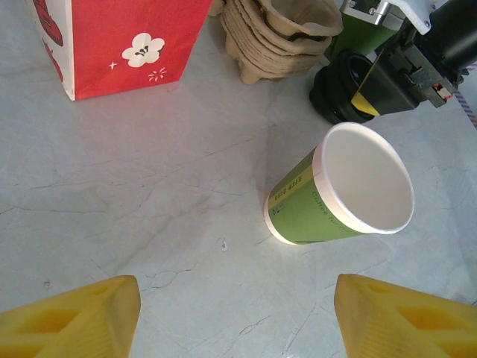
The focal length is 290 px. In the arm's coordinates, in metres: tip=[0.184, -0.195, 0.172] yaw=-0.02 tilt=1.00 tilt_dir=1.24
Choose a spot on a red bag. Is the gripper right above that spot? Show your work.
Red bag: pixel (108, 46)
Where the gripper would land: (146, 314)
Gap right in the picture ≈ -0.065 m
Gap up in the picture ≈ 0.180 m
Picture right, in the arm's axes = (cos(yaw), sin(yaw)) = (cos(-0.02), sin(-0.02)) = (1.000, -0.020)
Picture up, in the arm's axes = (-sin(yaw), cos(yaw)) = (0.020, 1.000)
Move = gap right × picture right + gap up × picture up = -0.065 × (1.000, -0.020) + 0.180 × (0.020, 1.000) = (-0.061, 0.181) m
New position = tip + move = (0.184, -0.195) + (-0.061, 0.181) = (0.123, -0.014) m
Distance to move = √((-0.061)² + 0.181²) = 0.191 m
Lined up (within 0.02 m)? 0.191 ≥ 0.02, so no
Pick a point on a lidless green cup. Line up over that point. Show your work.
Lidless green cup: pixel (350, 188)
Where the gripper would land: (146, 314)
Gap right in the picture ≈ 0.150 m
Gap up in the picture ≈ 0.100 m
Picture right, in the arm's axes = (cos(yaw), sin(yaw)) = (cos(-0.02), sin(-0.02)) = (1.000, -0.020)
Picture up, in the arm's axes = (-sin(yaw), cos(yaw)) = (0.020, 1.000)
Move = gap right × picture right + gap up × picture up = 0.150 × (1.000, -0.020) + 0.100 × (0.020, 1.000) = (0.152, 0.097) m
New position = tip + move = (0.184, -0.195) + (0.152, 0.097) = (0.336, -0.098) m
Distance to move = √(0.152² + 0.097²) = 0.180 m
Lined up before moving (within 0.02 m)? 0.180 ≥ 0.02, so no
